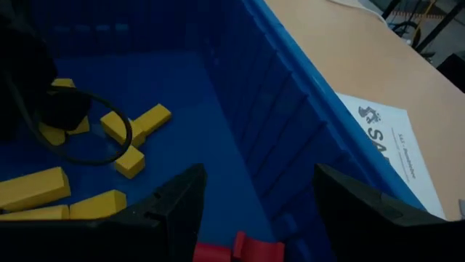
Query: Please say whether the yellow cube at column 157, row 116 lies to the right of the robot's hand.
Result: Nope.
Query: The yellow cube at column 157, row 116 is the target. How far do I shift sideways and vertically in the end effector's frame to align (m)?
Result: Left by 0.137 metres and down by 0.055 metres.
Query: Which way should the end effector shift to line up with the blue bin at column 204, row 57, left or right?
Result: Left.
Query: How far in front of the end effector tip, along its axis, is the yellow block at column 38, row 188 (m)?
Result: Approximately 0.136 metres.
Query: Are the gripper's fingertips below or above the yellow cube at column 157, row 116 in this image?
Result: Below.
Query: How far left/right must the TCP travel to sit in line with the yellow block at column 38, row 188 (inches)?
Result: Left by 9.5 inches.
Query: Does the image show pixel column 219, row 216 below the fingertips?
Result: Yep.
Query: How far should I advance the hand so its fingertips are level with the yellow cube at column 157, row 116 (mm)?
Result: Approximately 269 millimetres.
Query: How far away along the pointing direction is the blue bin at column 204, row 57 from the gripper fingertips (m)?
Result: Approximately 0.414 metres.
